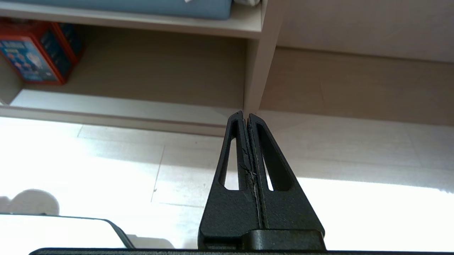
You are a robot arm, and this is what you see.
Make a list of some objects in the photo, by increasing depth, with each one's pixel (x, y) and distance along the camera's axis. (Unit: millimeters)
- red box: [33, 49], 696 mm
- red box: [67, 35], 809 mm
- white shelf unit: [165, 73], 860 mm

